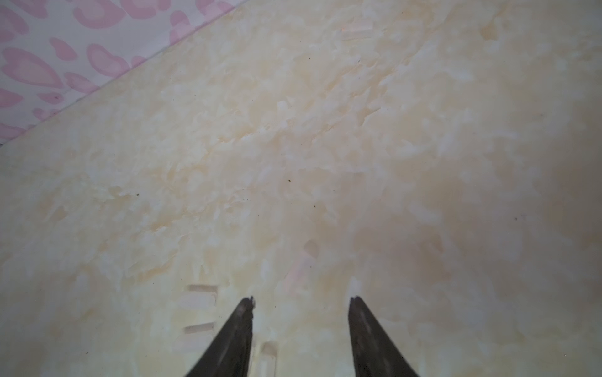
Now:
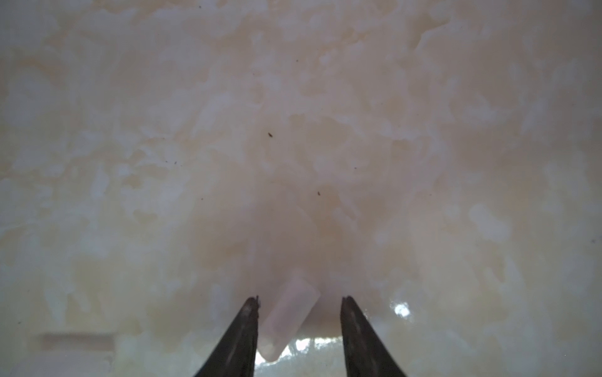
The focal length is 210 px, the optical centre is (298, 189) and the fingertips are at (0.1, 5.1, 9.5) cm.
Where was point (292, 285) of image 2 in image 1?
[302, 256]
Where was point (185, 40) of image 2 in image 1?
[252, 146]
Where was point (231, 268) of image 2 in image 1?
[271, 249]
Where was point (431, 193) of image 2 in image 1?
[381, 199]
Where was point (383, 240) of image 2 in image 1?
[353, 229]
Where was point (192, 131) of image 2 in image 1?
[255, 184]
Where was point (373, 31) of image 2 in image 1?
[338, 123]
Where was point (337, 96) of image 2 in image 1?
[321, 156]
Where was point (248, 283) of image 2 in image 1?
[279, 257]
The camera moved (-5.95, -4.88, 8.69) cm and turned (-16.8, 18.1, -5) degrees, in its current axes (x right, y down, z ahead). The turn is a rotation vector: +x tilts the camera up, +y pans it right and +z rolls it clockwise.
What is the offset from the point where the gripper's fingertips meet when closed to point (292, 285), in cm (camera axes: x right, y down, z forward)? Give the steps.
In image 1: (302, 256)
Lens distortion: small
Corrected for the turn = (302, 256) rotated by (16.8, -18.1, 5) degrees = (232, 191)
Shift in y = 191 − 285 = -94 px
Pixels from centre = 191 − 189 = 2 px
Depth = (focal length × move down − pixels from centre × move ahead) ÷ shift = (210 × (-4.88) − 2 × 8.69) ÷ (-94) = (-1024.8 − 17.38) ÷ (-94) = -1042.18 ÷ (-94) = 11.1 cm
Right of the camera ≈ -0.3 cm
Down from the camera ≈ 4.7 cm
Offset = (right, down, depth) − fingertips = (-0.3, 4.7, 11.1) − (0.1, 5.1, 9.5) = (-0.4, -0.4, 1.6) cm
Would the fingertips close on that exact spot? no
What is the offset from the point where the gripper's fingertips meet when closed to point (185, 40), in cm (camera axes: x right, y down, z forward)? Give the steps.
In image 1: (252, 146)
Lens distortion: small, but non-square pixels can throw off triangulation
Depth ≈ 11.3 cm
Right of the camera ≈ -6.1 cm
Down from the camera ≈ -7.5 cm
Offset = (right, down, depth) − fingertips = (-6.1, -7.5, 11.3) − (0.1, 5.1, 9.5) = (-6.2, -12.6, 1.8) cm
Would the fingertips close on that exact spot? no
